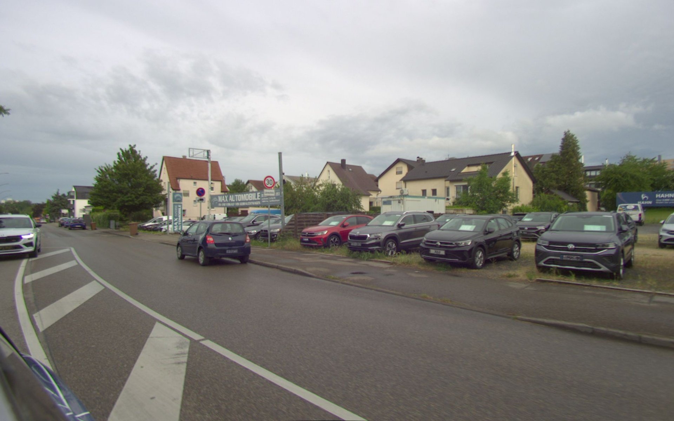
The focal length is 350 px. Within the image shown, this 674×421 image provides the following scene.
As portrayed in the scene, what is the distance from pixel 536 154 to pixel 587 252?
66521mm

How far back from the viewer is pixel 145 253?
50.7ft

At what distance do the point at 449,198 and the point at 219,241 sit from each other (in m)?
35.3

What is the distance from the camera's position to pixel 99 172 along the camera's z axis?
38.5 m

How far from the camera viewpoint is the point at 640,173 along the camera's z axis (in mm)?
50922

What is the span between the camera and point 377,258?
39.0ft

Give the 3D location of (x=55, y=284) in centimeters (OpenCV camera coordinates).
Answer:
(-619, 163, 784)

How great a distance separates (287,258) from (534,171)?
53829mm

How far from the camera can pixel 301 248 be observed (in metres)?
14.8

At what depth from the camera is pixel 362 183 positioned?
55.7m

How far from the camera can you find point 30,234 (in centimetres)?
1391

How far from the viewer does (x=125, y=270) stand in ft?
32.6

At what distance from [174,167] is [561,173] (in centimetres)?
5864

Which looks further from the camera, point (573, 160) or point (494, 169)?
point (573, 160)

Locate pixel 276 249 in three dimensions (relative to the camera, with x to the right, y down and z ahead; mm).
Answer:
(-2467, 1738, 15588)

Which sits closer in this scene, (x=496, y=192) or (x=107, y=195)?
(x=496, y=192)

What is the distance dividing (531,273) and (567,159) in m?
54.0

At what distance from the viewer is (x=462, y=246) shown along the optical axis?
32.2 ft

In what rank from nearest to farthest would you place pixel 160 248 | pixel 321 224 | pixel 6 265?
pixel 6 265, pixel 321 224, pixel 160 248

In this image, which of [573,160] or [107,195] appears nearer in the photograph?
[107,195]

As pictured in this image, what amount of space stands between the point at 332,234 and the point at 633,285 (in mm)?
9791

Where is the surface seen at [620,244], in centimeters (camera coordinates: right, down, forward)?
(661, 78, 802)

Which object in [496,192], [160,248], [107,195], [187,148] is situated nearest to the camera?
[160,248]
